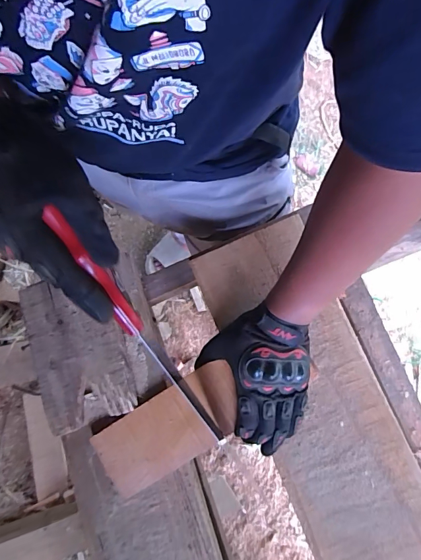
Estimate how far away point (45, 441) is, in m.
1.105
